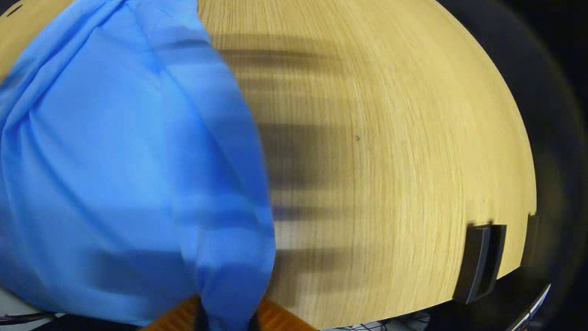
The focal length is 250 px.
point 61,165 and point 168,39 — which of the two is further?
point 168,39

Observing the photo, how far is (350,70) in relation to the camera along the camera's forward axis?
174 mm

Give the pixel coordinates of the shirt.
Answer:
(130, 165)

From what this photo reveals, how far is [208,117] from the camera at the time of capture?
130 millimetres

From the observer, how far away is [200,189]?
12.2 centimetres

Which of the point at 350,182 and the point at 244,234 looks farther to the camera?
the point at 350,182

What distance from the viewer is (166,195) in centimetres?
12.2

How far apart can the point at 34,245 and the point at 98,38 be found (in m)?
0.21

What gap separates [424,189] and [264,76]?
0.468 feet

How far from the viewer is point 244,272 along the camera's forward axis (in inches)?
4.44

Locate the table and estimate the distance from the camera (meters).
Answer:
[403, 143], 0.165 meters

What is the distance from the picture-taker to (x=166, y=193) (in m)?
0.12

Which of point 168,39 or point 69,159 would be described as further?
point 168,39

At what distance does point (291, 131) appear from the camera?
0.15 m

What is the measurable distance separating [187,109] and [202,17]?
0.388ft

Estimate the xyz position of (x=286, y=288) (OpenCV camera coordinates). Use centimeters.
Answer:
(0.0, 8.1, 12.8)

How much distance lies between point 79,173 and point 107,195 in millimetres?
29

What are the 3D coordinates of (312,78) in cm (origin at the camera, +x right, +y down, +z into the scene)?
(1.6, -7.0, 16.5)

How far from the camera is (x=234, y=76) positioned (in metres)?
0.15
